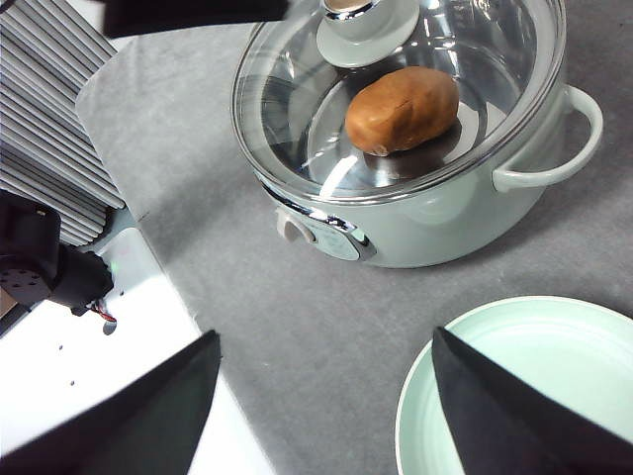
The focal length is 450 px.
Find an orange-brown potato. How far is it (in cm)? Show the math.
Pixel: (403, 110)
Edge pixels: (347, 134), (457, 85)
Span in pixels = √((457 - 347)² + (134 - 85)²) = 120 px
Physical span ≈ 9.5 cm
Depth = focal length · physical span / span in pixels = 450 · 9.5 / 120 = 35.6 cm
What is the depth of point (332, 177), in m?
0.426
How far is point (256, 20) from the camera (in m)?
0.222
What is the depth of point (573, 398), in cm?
31.1
